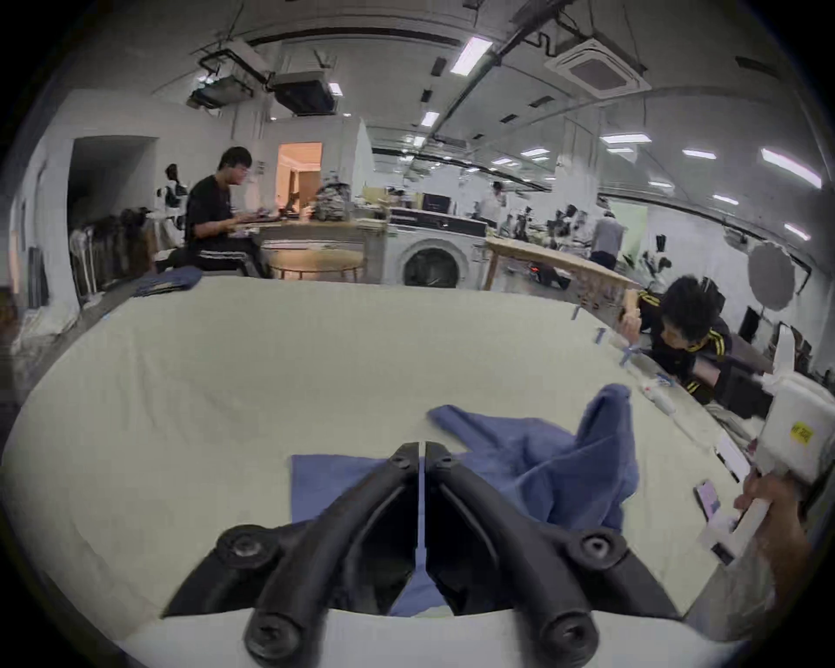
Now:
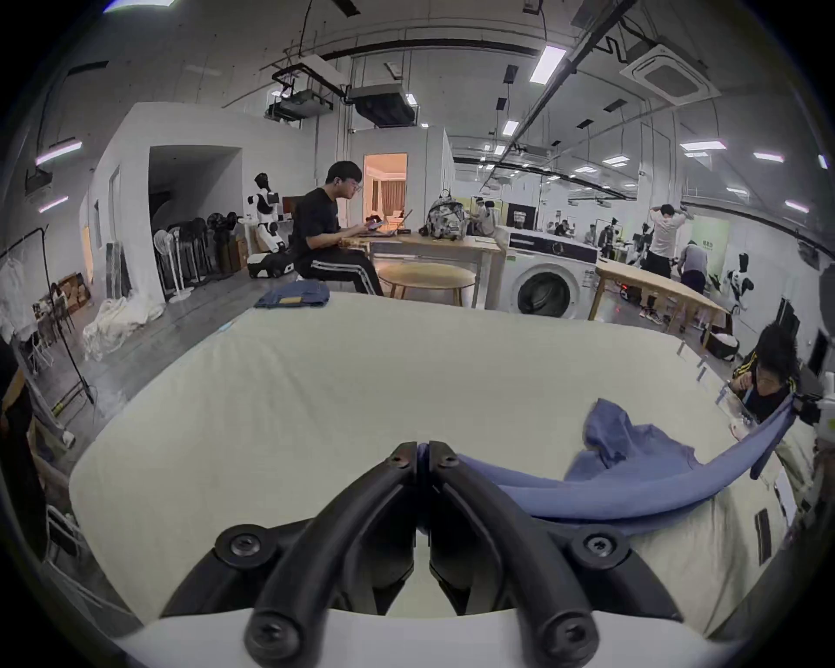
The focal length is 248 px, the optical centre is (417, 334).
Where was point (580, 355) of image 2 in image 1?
[434, 316]
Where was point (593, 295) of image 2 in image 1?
[485, 271]
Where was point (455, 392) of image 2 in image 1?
[272, 352]
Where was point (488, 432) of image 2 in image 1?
[288, 386]
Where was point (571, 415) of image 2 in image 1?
[395, 371]
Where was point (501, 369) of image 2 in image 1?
[331, 330]
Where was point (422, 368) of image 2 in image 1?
[251, 333]
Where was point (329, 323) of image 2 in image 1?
[190, 302]
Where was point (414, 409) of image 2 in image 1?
[227, 367]
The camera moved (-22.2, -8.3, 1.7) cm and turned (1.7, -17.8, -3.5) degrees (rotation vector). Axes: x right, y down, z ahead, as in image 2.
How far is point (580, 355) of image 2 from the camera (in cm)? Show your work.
In image 1: (434, 316)
Lens distortion: too large to triangulate
Depth by eye: about 64.1 cm
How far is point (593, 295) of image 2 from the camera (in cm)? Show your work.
In image 1: (485, 271)
Lens distortion: too large to triangulate
Depth by eye: about 126.6 cm
